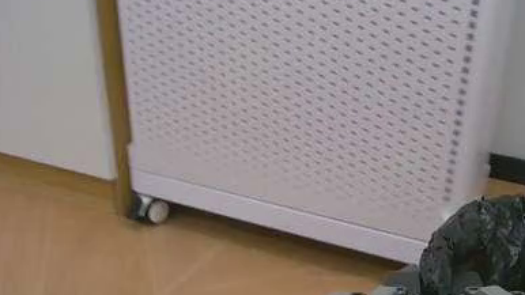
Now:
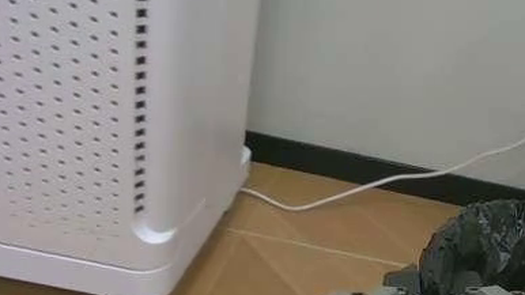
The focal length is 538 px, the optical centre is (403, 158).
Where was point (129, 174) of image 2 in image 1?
[445, 173]
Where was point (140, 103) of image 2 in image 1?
[456, 123]
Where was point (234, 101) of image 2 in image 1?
[492, 122]
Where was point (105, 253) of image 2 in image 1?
[419, 232]
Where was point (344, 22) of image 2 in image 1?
out of view
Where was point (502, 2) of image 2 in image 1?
out of view
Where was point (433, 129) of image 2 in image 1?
out of view
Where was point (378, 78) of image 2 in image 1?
out of view
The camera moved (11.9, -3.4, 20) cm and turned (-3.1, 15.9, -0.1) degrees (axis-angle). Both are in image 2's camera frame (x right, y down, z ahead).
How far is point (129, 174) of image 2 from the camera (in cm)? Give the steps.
In image 1: (445, 173)
Lens distortion: small
Corrected for the turn = (445, 173) rotated by (3.1, -15.9, 0.1) degrees = (294, 144)
Parallax in x = 294 - 129 = 165 px
Pixels from centre = 294 - 403 = -109 px
Depth = (focal length · move right - pixels from centre · move ahead) / parallax = (538 · 11.9 - (-109) · 20) / 165 = (6402.2 - (-2180)) / 165 = 8582.2 / 165 = 52.0 cm
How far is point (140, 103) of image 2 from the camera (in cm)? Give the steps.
In image 1: (456, 123)
Lens distortion: small
Corrected for the turn = (456, 123) rotated by (3.1, -15.9, 0.1) degrees = (305, 93)
Parallax in x = 305 - 140 = 165 px
Pixels from centre = 305 - 403 = -98 px
Depth = (focal length · move right - pixels from centre · move ahead) / parallax = (538 · 11.9 - (-98) · 20) / 165 = (6402.2 - (-1960)) / 165 = 8362.2 / 165 = 50.7 cm
